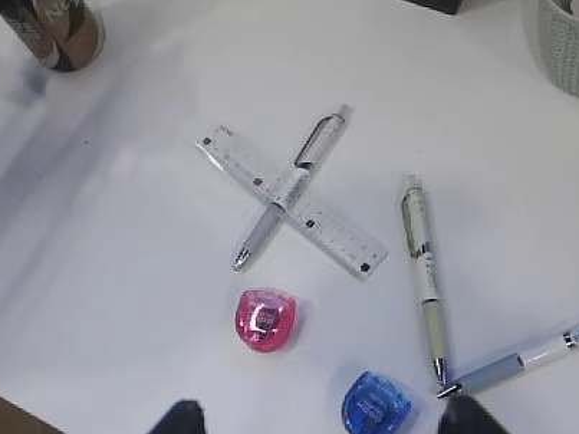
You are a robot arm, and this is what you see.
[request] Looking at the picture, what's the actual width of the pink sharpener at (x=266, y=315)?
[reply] 3.8 cm
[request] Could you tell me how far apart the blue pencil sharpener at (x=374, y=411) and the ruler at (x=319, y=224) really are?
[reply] 14.0 cm
